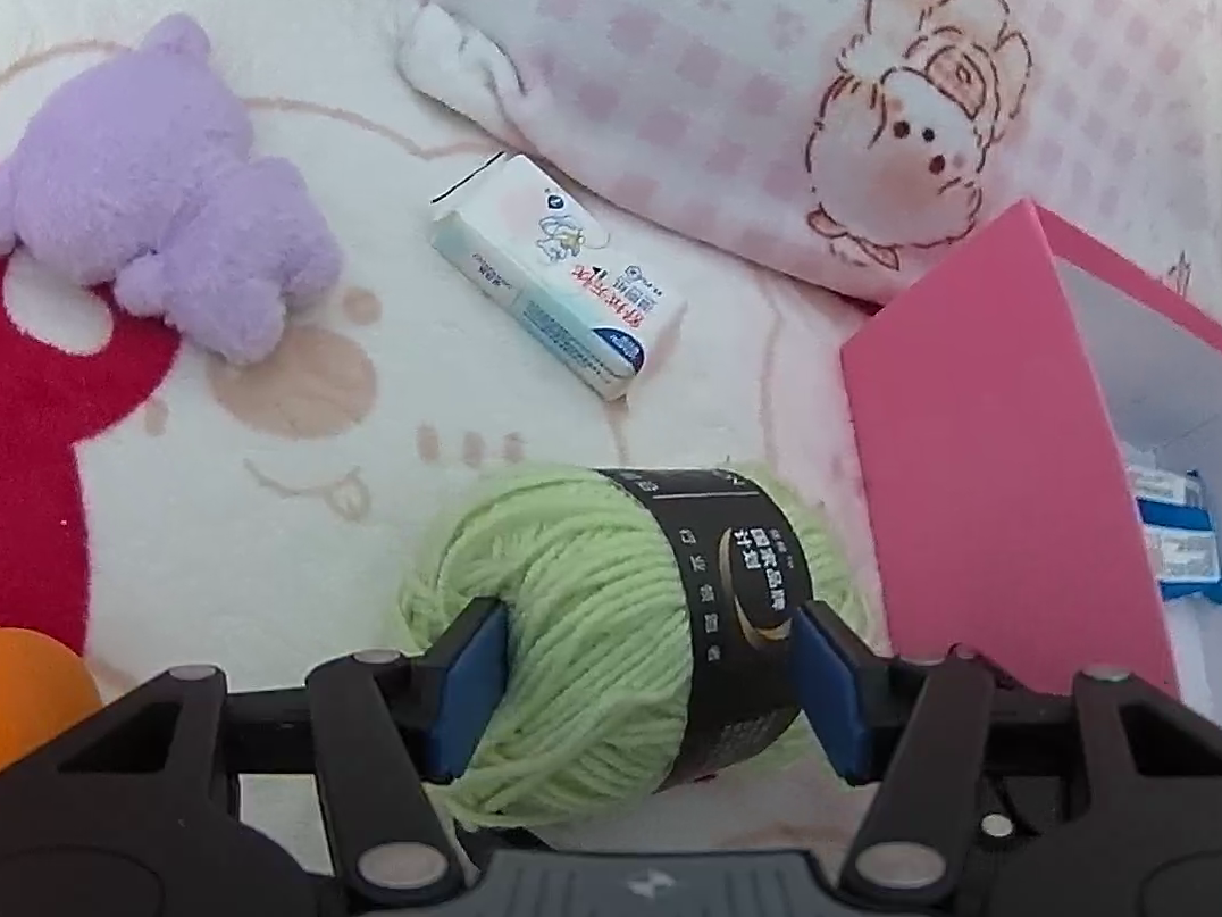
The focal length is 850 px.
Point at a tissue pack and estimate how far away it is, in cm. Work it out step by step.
Position in the image: (559, 278)
Opposite edges: (462, 180), (653, 351)
Span in pixels = √((653 − 462)² + (351 − 180)²) = 256 px
True span ≈ 8.2 cm
Depth = focal length × true span / span in pixels = 850 × 8.2 / 256 = 27.2 cm
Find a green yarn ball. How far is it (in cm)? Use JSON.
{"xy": [627, 631], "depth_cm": 13.8}
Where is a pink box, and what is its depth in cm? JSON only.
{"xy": [979, 472], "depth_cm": 27.3}
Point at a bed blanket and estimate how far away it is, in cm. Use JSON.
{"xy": [275, 6], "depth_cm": 26.8}
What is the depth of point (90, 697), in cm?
14.1
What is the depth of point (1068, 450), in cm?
23.9
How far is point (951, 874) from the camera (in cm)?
5.7
